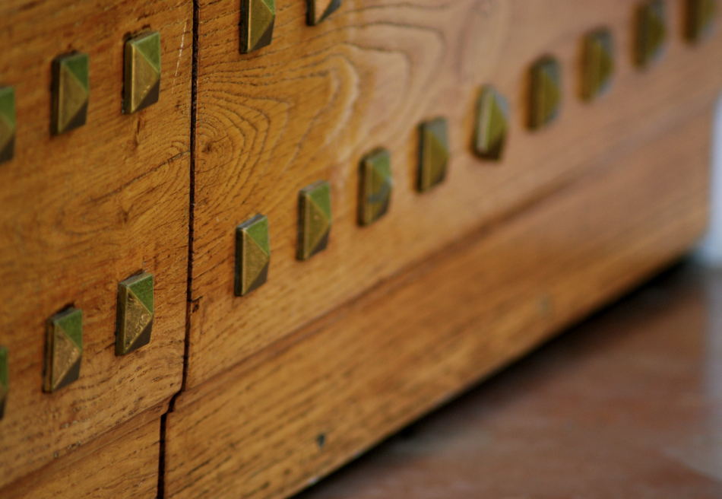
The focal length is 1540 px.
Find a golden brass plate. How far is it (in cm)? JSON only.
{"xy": [63, 349], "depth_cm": 48.4}
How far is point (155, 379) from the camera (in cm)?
53.0
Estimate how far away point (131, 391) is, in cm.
52.1
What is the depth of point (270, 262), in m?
0.57
